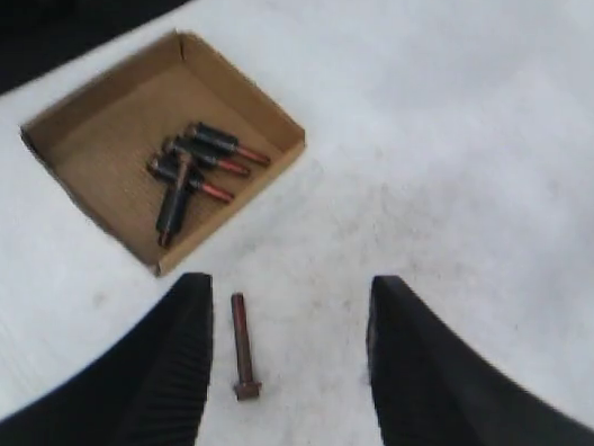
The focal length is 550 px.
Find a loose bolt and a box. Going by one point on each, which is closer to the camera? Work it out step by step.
Loose bolt: at (241, 346), depth: about 38.7 cm
Box: at (110, 140), depth: about 45.1 cm
Depths: 38.7 < 45.1
Closer to the camera: loose bolt
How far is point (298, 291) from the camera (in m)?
0.42
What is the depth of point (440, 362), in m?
0.08
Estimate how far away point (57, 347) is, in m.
0.38
